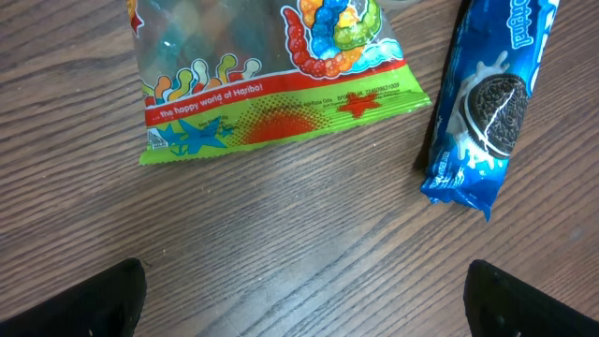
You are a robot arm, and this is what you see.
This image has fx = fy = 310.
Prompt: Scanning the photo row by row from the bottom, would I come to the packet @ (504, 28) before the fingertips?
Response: No.

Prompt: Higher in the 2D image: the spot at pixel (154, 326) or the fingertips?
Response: The fingertips are higher in the 2D image.

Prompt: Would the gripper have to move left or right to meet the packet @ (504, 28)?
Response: With respect to the fingers, the packet @ (504, 28) is located on the right.

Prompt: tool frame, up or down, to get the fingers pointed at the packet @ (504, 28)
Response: In the gripper's own frame, pointing straight at the packet @ (504, 28) requires the gripper to move up.

